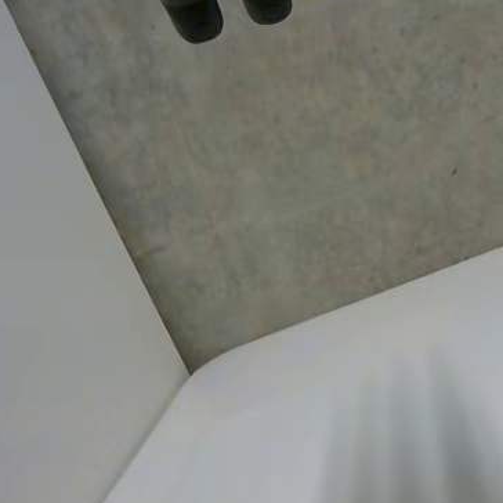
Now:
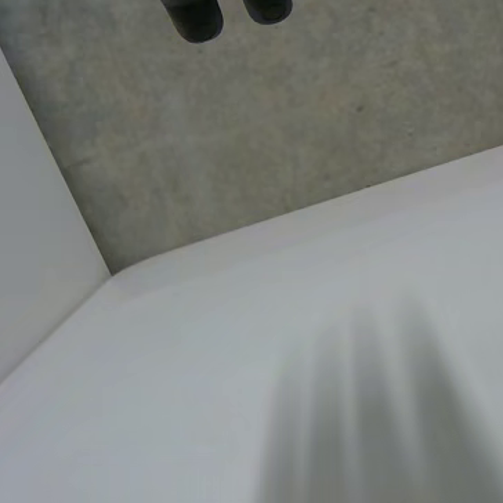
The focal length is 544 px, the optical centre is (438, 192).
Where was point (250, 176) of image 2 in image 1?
[335, 254]
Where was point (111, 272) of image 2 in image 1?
[189, 371]
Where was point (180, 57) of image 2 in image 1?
[255, 128]
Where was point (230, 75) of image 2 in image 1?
[309, 144]
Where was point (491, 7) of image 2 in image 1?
out of view
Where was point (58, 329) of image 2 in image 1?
[136, 457]
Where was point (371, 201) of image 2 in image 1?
[476, 280]
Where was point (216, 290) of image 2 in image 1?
[315, 414]
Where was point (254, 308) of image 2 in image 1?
[371, 454]
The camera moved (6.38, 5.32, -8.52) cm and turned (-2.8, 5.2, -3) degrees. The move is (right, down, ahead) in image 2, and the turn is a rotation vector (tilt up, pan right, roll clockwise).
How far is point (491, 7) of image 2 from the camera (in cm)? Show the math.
In image 1: out of view, so can't triangulate
Estimated depth ~ 68.9 cm
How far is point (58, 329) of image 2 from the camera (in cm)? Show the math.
In image 1: (136, 457)
Lens distortion: small
With the camera's turn undone = (136, 457) rotated by (2.8, -5.2, 3) degrees = (62, 421)
Parallax in y = 421 - 329 = 92 px
Pixels from centre = 421 - 192 = 229 px
Depth = (focal length * move down - pixels from centre * move ahead) / parallax = (544 * 5.32 - 229 * (-8.52)) / 92 = (2894.08 - (-1951.08)) / 92 = 4845.16 / 92 = 52.7 cm
